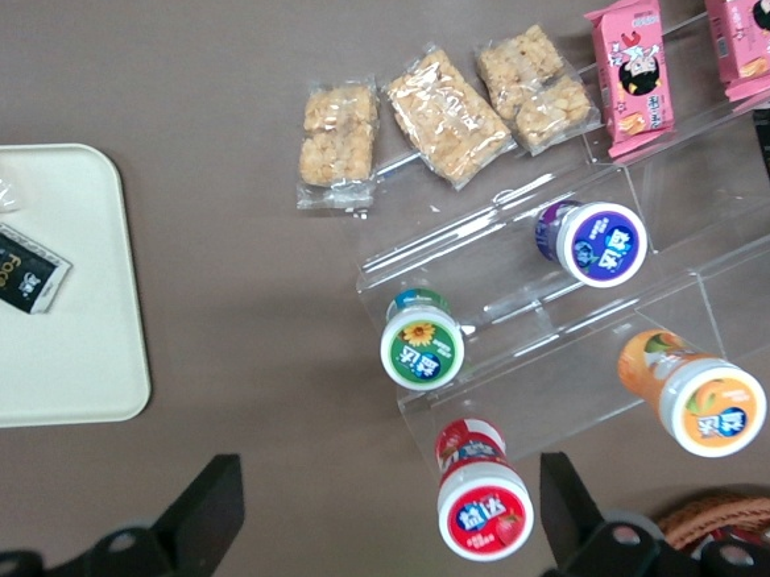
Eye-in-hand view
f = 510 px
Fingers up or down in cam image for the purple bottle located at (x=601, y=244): Up.
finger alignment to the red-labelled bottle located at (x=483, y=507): 4.1 cm right; 9.0 cm down.
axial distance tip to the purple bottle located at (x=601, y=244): 17.9 cm.
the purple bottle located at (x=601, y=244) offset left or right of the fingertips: 12.0 cm right.
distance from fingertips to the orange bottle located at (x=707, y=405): 20.9 cm.
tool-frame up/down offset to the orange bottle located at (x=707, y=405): 3.1 cm down.
